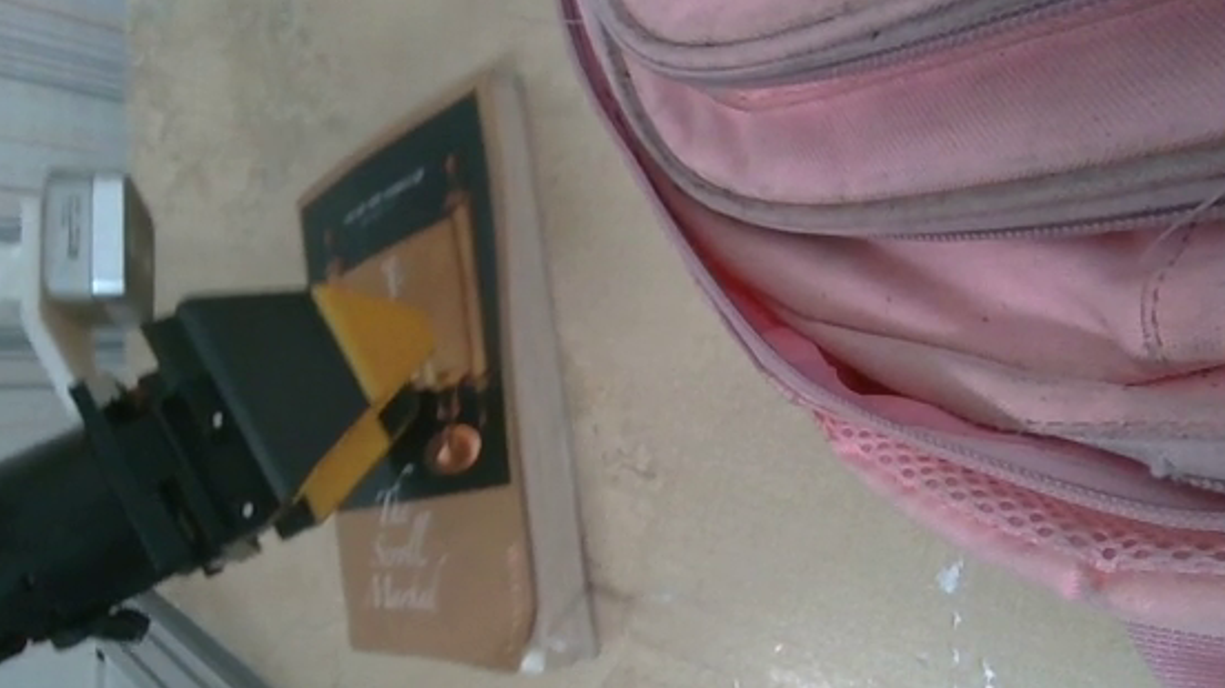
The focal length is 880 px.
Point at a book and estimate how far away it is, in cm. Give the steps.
Location: (458, 535)
Edge pixels: (408, 118), (475, 664)
Apparent span = √((475 − 408)² + (664 − 118)²) = 550 px
Physical span ≈ 21.3 cm
Distance = focal length × physical span / apparent span = 880 × 21.3 / 550 = 34.1 cm
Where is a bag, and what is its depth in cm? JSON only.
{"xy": [970, 180], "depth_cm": 15.5}
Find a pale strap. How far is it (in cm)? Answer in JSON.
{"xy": [1197, 664], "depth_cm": 17.1}
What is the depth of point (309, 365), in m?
0.241
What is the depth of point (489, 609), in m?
0.316
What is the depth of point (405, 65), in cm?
36.0
